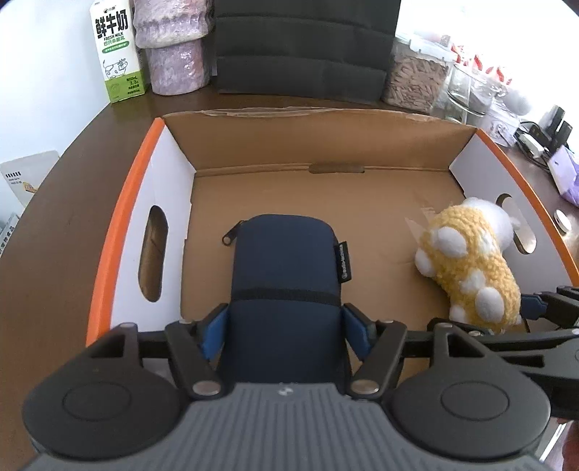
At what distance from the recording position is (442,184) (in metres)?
0.268

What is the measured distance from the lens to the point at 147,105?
35.8cm

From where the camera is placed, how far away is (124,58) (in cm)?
31.6

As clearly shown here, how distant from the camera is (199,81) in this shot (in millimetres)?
375

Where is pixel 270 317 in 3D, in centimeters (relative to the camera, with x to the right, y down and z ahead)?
(-0.8, 3.9, 13.5)

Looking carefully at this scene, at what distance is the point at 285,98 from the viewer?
1.216ft

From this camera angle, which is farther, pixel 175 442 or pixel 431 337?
pixel 431 337

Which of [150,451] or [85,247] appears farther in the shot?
[85,247]

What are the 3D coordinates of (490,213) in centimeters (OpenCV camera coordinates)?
(16.6, -2.3, 17.2)

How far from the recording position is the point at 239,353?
0.410 feet

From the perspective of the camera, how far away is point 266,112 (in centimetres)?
19.9

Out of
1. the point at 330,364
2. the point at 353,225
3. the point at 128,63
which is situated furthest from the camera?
the point at 128,63

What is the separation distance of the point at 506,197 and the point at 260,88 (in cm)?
36.4

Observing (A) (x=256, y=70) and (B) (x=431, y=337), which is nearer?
(B) (x=431, y=337)

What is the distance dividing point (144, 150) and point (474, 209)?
0.805 ft

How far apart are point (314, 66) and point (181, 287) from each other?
0.348 metres

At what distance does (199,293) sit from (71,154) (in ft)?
1.034

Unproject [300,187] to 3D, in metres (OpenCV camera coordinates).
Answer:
(0.013, -0.050, 0.245)

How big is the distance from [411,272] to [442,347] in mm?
138

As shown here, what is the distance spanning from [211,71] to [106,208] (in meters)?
0.313

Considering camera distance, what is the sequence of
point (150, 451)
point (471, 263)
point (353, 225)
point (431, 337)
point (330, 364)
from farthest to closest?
1. point (353, 225)
2. point (471, 263)
3. point (330, 364)
4. point (431, 337)
5. point (150, 451)

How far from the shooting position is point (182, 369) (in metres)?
0.065

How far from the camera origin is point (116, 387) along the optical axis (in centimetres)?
5.1
